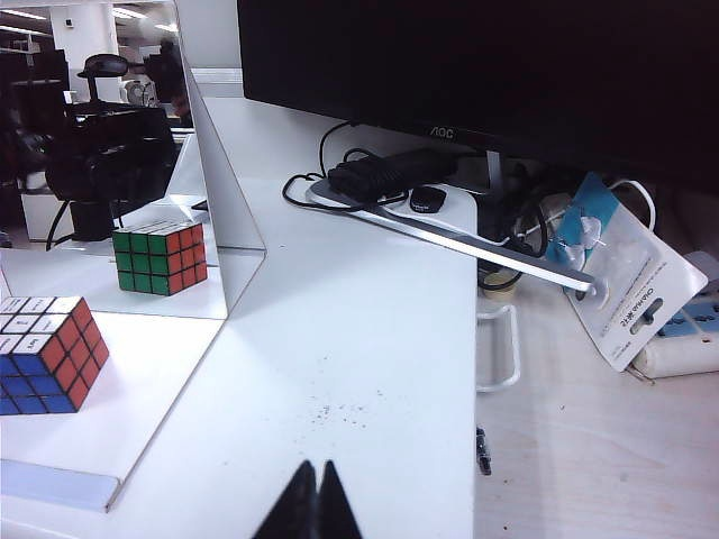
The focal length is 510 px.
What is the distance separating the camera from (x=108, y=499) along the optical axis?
29.3 centimetres

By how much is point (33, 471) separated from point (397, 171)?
1.400ft

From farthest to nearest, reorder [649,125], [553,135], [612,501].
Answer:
[553,135] → [649,125] → [612,501]

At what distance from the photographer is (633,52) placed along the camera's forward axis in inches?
15.12

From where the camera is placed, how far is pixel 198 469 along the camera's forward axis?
307 millimetres

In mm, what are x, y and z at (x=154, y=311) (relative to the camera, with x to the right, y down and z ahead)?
(-179, 37, 434)

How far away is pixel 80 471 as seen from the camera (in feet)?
1.017

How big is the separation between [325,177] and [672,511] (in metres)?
0.506

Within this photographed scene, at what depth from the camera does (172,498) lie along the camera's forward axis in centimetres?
29.3

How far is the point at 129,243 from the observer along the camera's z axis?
17.50 inches

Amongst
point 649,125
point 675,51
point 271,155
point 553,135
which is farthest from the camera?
point 271,155

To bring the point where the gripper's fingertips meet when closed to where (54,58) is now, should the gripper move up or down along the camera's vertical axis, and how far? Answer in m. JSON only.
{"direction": "up", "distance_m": 0.179}

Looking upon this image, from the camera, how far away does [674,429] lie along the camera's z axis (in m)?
0.378

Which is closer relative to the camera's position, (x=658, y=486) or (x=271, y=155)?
(x=658, y=486)

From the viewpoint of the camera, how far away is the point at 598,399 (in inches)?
15.89

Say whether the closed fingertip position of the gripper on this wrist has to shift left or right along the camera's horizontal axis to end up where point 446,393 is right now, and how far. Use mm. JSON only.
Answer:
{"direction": "right", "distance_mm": 63}

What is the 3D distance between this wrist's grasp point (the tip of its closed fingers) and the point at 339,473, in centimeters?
22.2

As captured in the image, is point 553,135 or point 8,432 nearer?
point 8,432

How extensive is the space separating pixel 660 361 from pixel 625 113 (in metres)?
0.198

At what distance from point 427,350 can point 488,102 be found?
23.8 cm

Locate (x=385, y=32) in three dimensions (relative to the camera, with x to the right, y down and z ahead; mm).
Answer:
(19, -226, 491)

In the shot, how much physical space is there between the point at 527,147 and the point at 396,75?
14.9 cm

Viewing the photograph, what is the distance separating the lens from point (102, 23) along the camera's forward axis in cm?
33.6

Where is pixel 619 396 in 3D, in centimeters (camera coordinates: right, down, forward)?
(20.0, 10.2, 40.5)

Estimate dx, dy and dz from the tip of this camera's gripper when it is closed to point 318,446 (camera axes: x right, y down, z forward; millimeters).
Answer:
(-21, 74, 222)

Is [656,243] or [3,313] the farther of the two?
[656,243]

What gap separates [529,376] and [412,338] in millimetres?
111
